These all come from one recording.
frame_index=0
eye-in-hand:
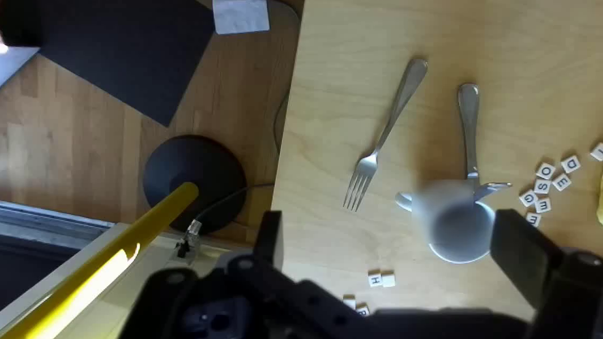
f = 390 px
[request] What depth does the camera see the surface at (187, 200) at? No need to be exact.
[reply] 1.3 meters
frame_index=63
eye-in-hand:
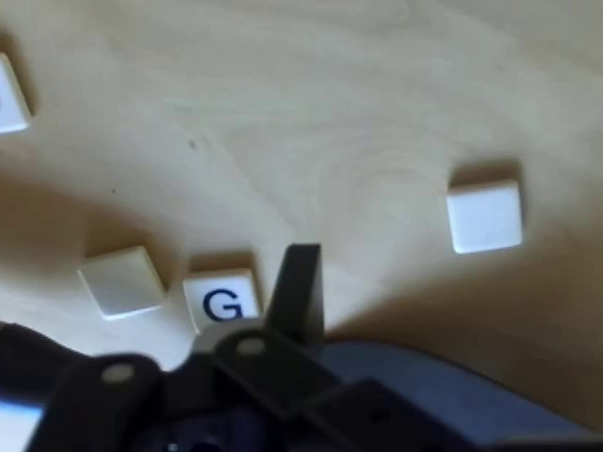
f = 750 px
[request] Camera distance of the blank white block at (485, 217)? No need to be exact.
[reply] 0.2 meters
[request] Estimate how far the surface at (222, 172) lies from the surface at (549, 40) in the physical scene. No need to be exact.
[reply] 0.1 meters
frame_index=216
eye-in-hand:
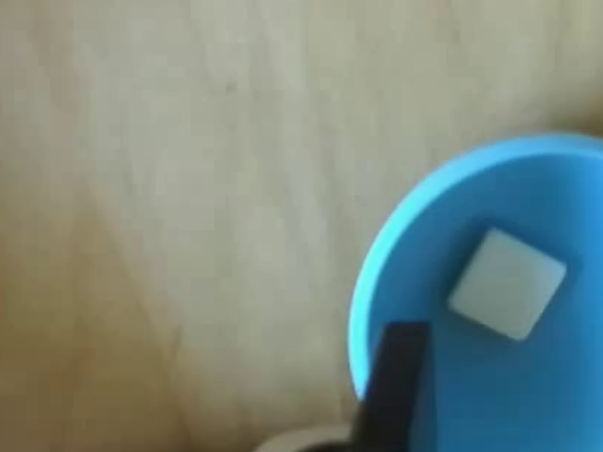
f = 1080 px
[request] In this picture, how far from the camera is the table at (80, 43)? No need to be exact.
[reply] 0.2 meters
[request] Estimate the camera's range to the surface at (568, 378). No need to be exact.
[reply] 0.2 meters
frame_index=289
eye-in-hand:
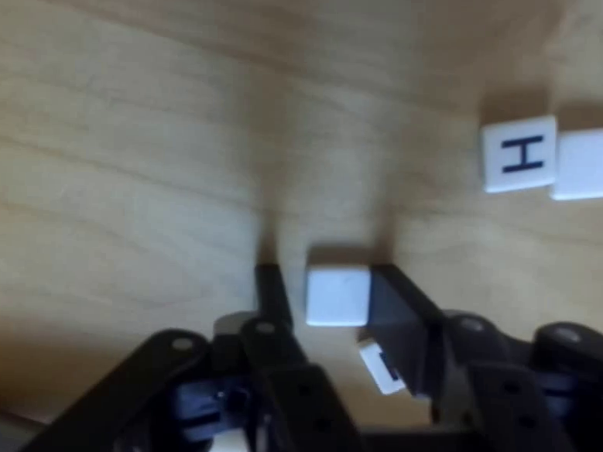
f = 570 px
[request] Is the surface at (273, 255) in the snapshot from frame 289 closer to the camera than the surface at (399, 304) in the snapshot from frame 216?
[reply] yep
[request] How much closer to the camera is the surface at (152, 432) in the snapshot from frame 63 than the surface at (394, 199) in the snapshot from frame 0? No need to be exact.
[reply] 0.4 meters
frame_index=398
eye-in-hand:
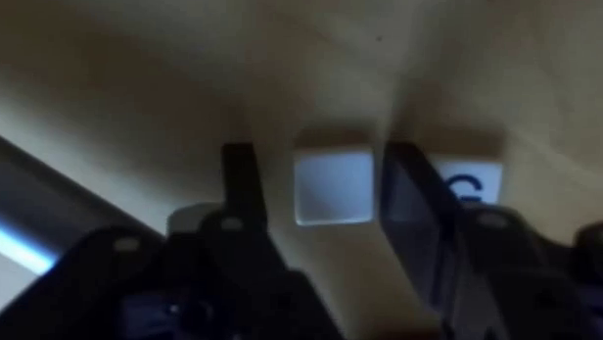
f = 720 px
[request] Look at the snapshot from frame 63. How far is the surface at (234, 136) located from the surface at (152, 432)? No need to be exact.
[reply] 0.1 meters
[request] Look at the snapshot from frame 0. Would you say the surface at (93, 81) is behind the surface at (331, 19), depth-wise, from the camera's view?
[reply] yep
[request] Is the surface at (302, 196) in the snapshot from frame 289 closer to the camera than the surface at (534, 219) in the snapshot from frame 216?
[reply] yep
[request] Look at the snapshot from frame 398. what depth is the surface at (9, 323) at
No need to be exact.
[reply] 0.1 meters
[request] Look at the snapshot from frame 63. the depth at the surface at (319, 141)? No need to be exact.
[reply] 0.2 meters
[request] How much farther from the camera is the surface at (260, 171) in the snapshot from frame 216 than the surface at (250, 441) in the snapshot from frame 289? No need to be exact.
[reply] 0.1 meters
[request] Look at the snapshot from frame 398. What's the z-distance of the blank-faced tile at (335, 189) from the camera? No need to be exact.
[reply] 0.2 meters
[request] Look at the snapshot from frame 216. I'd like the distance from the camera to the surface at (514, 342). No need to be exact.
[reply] 0.2 meters
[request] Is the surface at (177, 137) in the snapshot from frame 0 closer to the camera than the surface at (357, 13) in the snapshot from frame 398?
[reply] nope
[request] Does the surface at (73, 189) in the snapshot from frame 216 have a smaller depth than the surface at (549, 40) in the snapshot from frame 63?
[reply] nope
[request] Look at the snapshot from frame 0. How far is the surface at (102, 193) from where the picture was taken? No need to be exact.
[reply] 1.5 meters
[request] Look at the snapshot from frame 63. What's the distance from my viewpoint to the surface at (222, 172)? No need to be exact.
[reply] 0.2 meters
